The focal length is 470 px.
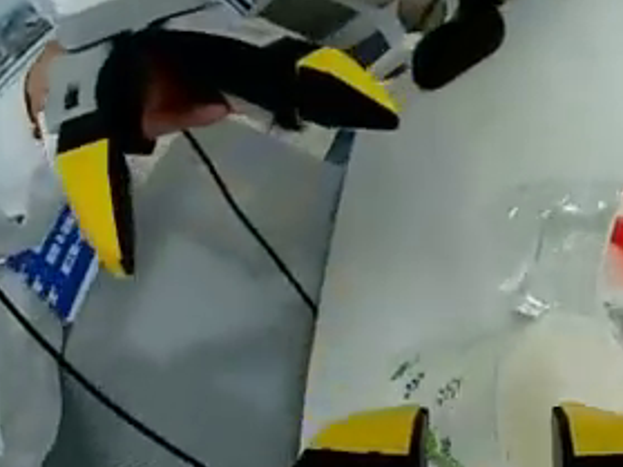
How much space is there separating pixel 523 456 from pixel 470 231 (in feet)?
0.562

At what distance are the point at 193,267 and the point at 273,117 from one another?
0.198 m

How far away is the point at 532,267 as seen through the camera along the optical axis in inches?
8.22

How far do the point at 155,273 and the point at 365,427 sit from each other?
292 millimetres

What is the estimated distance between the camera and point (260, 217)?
410mm

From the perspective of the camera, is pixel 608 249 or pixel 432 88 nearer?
pixel 608 249

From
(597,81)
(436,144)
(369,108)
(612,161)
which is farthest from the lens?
(436,144)

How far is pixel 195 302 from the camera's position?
0.356m

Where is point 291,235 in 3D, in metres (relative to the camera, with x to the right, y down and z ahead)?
(-0.018, 0.002, 0.408)

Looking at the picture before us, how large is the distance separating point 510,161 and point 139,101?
0.223m

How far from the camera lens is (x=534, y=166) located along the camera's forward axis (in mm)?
244

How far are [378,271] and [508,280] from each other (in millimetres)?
108

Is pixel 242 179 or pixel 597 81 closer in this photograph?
pixel 597 81

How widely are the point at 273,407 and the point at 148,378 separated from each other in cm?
9.3

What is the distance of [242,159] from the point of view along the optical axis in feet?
1.437

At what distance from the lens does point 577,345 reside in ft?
0.396

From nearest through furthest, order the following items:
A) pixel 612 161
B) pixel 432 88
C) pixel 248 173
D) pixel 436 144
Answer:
1. pixel 612 161
2. pixel 436 144
3. pixel 432 88
4. pixel 248 173

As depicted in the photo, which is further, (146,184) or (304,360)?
(146,184)

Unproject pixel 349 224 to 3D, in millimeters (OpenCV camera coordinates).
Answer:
(31, -7, 381)

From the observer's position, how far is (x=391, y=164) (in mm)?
382

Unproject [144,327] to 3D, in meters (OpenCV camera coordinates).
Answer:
(-0.130, 0.069, 0.336)

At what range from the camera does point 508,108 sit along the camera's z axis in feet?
0.967

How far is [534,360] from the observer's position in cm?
11.6
